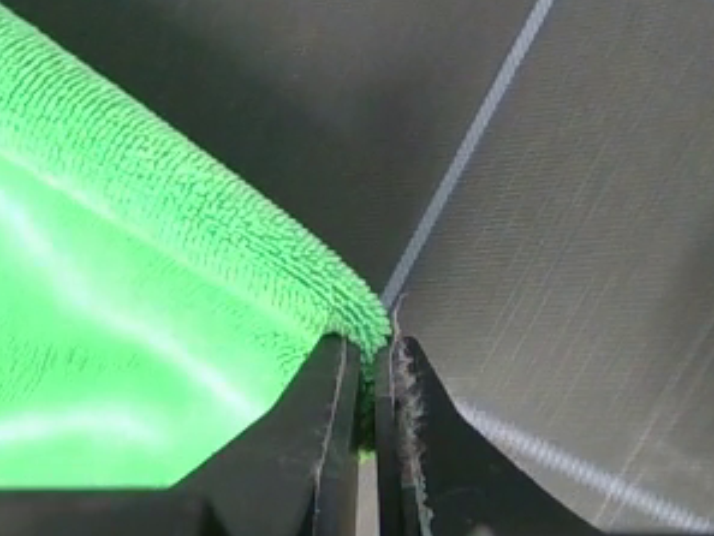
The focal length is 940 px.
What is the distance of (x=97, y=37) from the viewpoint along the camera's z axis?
20.1cm

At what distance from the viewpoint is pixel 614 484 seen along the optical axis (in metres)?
0.217

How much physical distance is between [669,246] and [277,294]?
0.101m

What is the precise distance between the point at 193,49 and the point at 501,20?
2.58 inches

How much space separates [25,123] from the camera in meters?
0.151

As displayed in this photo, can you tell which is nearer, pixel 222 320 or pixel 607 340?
pixel 222 320

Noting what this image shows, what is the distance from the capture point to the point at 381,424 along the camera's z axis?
0.403ft

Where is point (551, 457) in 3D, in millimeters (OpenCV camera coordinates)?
(45, 43, 216)

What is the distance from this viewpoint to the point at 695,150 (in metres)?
0.200

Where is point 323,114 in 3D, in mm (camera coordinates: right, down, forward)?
(-7, -33, 202)

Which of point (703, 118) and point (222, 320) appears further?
point (703, 118)

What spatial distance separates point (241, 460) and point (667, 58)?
0.468 feet

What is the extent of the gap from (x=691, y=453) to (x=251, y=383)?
10.5cm

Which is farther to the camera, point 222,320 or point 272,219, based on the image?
point 222,320

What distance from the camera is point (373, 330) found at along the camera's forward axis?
14.2 centimetres

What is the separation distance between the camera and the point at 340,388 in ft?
0.396

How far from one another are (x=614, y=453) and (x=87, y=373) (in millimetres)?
117

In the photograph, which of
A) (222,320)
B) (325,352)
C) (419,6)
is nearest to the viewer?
(325,352)

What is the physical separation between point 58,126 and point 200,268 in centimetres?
3.2

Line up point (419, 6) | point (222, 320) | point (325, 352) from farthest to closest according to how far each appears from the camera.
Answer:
point (419, 6) > point (222, 320) > point (325, 352)

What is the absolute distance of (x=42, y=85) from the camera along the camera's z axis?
149mm

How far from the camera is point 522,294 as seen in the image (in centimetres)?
20.8

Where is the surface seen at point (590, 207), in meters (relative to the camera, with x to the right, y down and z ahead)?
(0.051, -0.013, 0.203)
